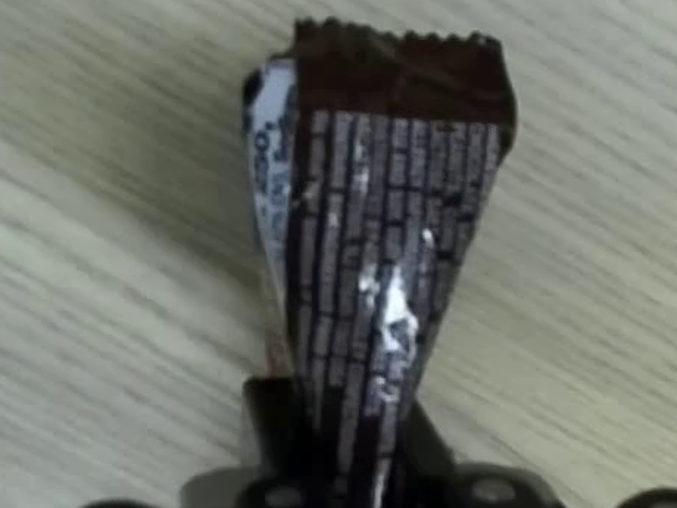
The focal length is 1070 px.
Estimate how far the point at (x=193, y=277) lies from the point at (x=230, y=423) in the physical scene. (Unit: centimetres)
Close to 2.9 centimeters.

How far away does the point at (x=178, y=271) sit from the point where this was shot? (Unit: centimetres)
Somewhere near 18.3 centimeters.

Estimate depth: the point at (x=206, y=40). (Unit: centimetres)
17.2 centimeters.

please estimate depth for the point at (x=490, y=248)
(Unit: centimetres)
Somewhere near 19.3 centimeters.

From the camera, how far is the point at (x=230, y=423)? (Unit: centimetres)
Somewhere near 19.3 centimeters.

